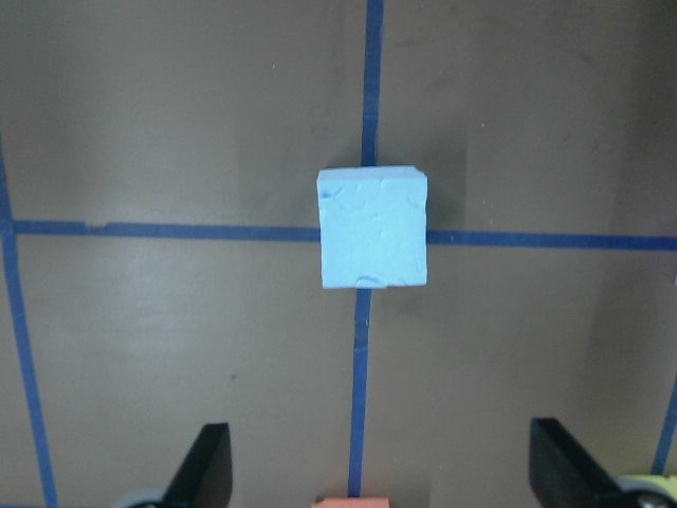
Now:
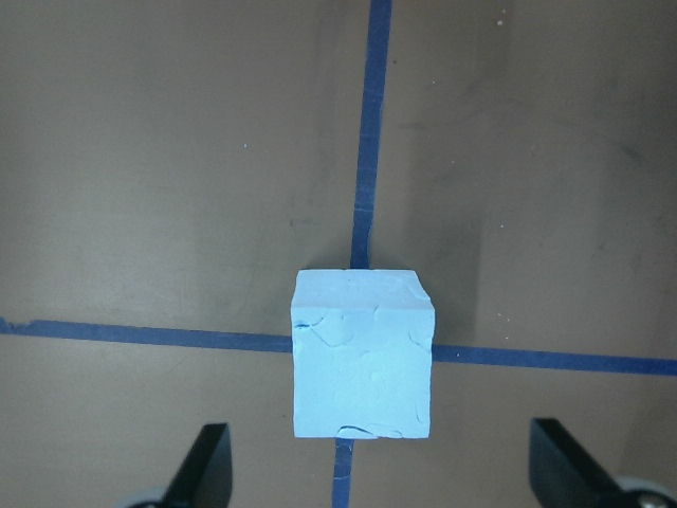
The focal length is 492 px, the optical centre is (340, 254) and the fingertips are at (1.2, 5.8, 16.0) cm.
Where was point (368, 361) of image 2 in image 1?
[377, 222]
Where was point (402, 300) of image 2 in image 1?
[402, 175]
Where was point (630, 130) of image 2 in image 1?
[584, 39]
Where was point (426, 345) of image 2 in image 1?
[422, 207]
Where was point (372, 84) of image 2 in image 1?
[374, 9]
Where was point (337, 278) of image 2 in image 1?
[351, 170]
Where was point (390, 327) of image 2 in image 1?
[394, 193]
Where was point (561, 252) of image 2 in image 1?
[532, 146]
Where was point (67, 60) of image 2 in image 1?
[131, 3]
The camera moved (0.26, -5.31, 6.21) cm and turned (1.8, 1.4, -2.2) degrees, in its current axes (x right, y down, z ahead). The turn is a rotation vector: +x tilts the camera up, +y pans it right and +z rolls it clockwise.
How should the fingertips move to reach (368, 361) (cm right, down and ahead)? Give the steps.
Match in image 1: (377, 222)
Lens distortion: small
Corrected for the turn = (377, 222) rotated by (-1.8, -1.4, 2.2) degrees = (366, 239)
Parallax in y = 239 − 361 = -122 px
Pixels from centre = 239 − 254 = -15 px
Depth = (focal length × move down − pixels from centre × move ahead) ÷ parallax = (492 × (-5.31) − (-15) × 6.21) ÷ (-122) = (-2612.52 − (-93.15)) ÷ (-122) = -2519.37 ÷ (-122) = 20.7 cm
Right of the camera = (x − centre x) × depth ÷ focal length = (368 − 340) × 20.7 ÷ 492 = 1.2 cm
Down from the camera = (y − centre y) × depth ÷ focal length = (361 − 254) × 20.7 ÷ 492 = 4.5 cm
From the fingertips = (right, down, depth) − fingertips = (1.2, 4.5, 20.7) − (1.2, 5.8, 16.0) = (0.0, -1.3, 4.7) cm
Would closing now pinch that exact spot? no
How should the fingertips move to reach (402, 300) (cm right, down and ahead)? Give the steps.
Match in image 1: (402, 175)
Lens distortion: small
Corrected for the turn = (402, 175) rotated by (-1.8, -1.4, 2.2) degrees = (392, 193)
Parallax in y = 193 − 300 = -107 px
Pixels from centre = 193 − 254 = -61 px
Depth = (focal length × move down − pixels from centre × move ahead) ÷ parallax = (492 × (-5.31) − (-61) × 6.21) ÷ (-107) = (-2612.52 − (-378.81)) ÷ (-107) = -2233.71 ÷ (-107) = 20.9 cm
Right of the camera = (x − centre x) × depth ÷ focal length = (402 − 340) × 20.9 ÷ 492 = 2.6 cm
Down from the camera = (y − centre y) × depth ÷ focal length = (300 − 254) × 20.9 ÷ 492 = 2.0 cm
From the fingertips = (right, down, depth) − fingertips = (2.6, 2.0, 20.9) − (1.2, 5.8, 16.0) = (1.4, -3.8, 4.9) cm
Would closing now pinch that exact spot? no
